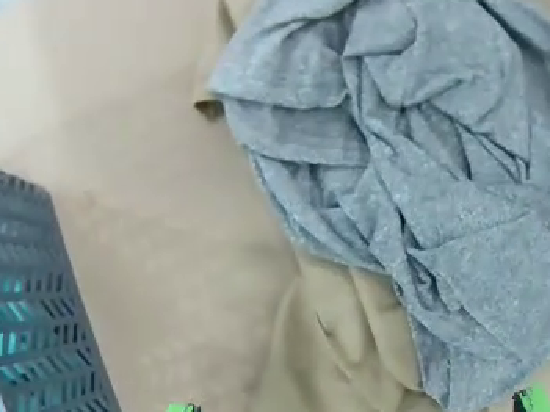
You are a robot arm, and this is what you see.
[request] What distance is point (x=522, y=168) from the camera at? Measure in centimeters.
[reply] 27 cm
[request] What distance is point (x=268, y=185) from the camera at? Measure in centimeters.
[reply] 30 cm
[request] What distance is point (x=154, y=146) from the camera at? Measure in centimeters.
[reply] 38 cm
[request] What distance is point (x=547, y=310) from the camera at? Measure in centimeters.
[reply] 27 cm
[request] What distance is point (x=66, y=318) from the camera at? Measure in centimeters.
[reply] 35 cm
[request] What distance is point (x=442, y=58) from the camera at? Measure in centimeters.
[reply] 28 cm
